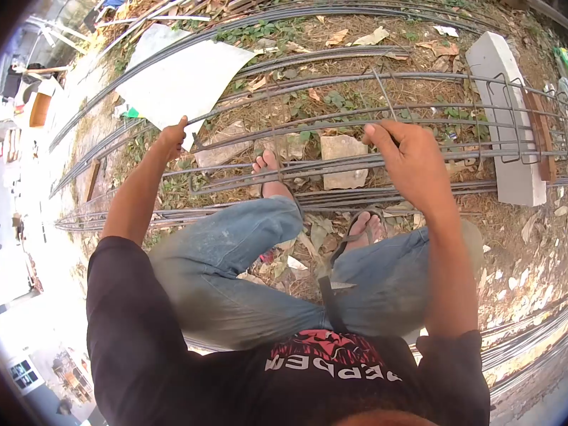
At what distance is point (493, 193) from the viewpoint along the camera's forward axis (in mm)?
523

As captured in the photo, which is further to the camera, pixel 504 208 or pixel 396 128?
pixel 504 208

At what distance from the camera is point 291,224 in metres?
0.575

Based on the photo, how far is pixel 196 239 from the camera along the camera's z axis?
338 mm

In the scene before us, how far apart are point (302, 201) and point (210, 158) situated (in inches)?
13.23

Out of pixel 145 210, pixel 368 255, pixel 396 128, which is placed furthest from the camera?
pixel 368 255

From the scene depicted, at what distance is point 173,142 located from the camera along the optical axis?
419 mm

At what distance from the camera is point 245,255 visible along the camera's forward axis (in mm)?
397

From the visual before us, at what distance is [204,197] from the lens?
0.738m

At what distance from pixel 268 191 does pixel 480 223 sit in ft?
2.526

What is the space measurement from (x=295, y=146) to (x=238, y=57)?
0.406 m

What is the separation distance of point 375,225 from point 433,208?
1.454 feet

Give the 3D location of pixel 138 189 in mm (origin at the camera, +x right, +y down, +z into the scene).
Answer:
(-220, -33, 275)

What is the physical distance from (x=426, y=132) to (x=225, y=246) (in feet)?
1.126

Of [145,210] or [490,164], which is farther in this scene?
[490,164]

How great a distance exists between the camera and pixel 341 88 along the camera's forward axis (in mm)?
597

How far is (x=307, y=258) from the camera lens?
73.2cm

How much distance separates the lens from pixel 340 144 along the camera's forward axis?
0.602 metres

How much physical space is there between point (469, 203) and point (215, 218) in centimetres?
79.4

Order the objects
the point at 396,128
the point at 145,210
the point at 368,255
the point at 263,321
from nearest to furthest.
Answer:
the point at 396,128
the point at 145,210
the point at 263,321
the point at 368,255

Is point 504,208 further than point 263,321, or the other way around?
point 504,208

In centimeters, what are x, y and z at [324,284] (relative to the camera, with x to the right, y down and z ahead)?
(8.2, 14.8, 42.9)

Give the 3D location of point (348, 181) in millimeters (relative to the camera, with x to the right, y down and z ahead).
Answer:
(192, -95, 631)
